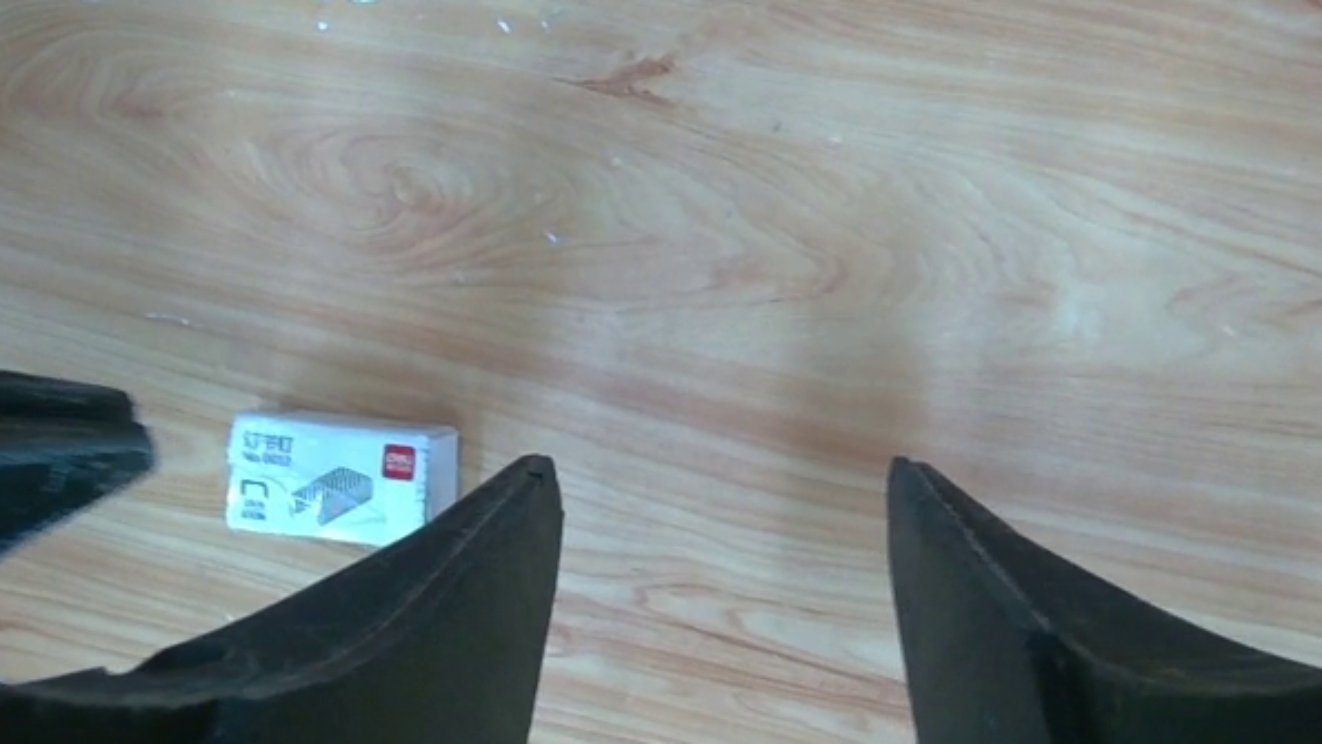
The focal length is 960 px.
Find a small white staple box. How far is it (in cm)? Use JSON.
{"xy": [338, 478], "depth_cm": 23.6}
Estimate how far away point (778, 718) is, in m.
0.248
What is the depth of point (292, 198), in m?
0.251
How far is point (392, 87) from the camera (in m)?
0.244
